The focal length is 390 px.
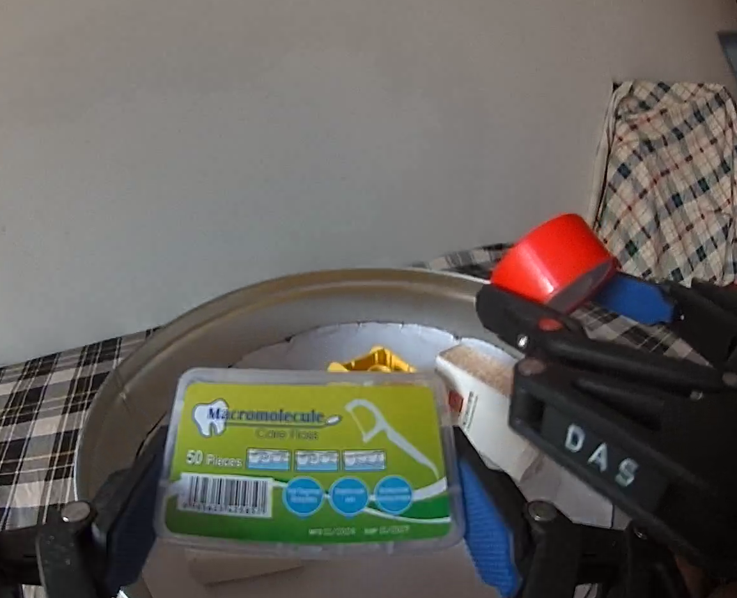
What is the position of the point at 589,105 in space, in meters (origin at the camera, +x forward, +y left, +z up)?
(0.510, -0.374, 0.320)

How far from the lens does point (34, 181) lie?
0.23 metres

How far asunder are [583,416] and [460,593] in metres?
0.11

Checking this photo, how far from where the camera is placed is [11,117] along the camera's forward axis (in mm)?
201

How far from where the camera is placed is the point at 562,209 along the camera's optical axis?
1.838 feet

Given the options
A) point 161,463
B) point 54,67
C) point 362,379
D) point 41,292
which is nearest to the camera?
point 161,463

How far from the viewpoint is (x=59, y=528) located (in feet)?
0.16

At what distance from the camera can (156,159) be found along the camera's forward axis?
0.29 meters

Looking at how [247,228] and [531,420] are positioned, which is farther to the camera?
[247,228]

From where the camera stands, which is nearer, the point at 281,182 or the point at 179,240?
the point at 179,240

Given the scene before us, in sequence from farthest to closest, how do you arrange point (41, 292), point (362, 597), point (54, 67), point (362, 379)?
point (41, 292) > point (54, 67) > point (362, 597) > point (362, 379)

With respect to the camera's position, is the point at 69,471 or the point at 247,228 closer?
the point at 69,471

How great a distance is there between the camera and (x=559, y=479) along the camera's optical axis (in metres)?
0.17

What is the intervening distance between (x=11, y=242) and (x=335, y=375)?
346 mm

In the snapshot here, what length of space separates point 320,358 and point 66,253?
0.822 ft

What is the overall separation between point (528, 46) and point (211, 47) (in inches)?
15.76

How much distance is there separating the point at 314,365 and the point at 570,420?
212mm

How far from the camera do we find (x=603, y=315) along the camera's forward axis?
352 millimetres

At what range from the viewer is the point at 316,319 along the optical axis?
0.944 feet

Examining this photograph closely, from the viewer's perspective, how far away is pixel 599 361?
9.1 cm

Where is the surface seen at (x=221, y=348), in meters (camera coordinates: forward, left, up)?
(0.246, 0.098, -0.033)

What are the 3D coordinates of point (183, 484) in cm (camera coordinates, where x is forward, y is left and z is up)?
(7.7, 4.2, -4.4)

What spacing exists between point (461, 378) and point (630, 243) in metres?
0.54
